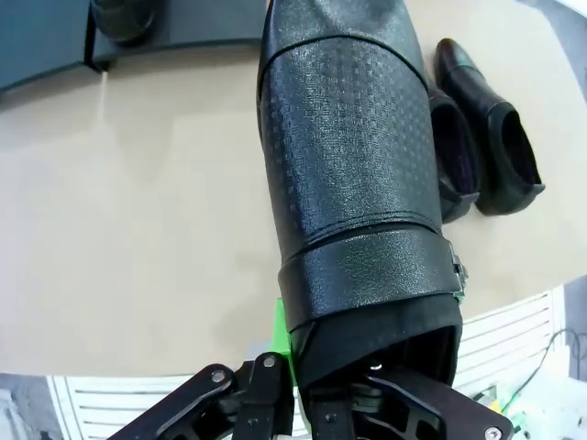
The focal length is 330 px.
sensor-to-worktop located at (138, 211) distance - 0.36 m
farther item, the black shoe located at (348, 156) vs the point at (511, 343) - The point at (511, 343)
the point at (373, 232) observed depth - 0.09 m
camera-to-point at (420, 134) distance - 0.11 m
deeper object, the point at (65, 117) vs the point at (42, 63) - The point at (65, 117)
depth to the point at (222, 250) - 0.36 m
